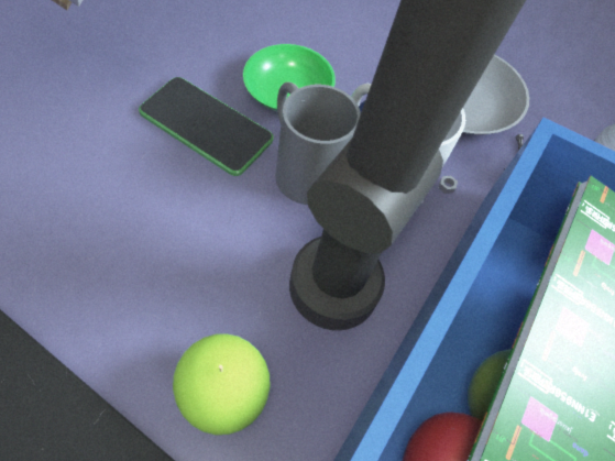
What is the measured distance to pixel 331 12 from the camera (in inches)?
27.49

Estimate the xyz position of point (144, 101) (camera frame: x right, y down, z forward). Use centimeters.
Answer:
(-17.8, -14.0, 57.9)

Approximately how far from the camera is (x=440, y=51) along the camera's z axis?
0.233m

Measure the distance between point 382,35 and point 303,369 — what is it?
43.2cm

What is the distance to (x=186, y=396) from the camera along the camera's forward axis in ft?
1.265

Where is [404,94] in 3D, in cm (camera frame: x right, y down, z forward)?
(4.5, -6.4, 26.0)

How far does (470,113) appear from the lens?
2.065 ft

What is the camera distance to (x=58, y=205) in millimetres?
512

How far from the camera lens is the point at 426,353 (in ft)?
1.175

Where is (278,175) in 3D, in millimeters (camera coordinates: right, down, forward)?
(-29, -54, 539)

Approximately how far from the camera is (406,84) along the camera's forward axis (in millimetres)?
255

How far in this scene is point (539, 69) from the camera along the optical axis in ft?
2.246

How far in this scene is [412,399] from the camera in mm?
461

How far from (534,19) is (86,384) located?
0.686 metres
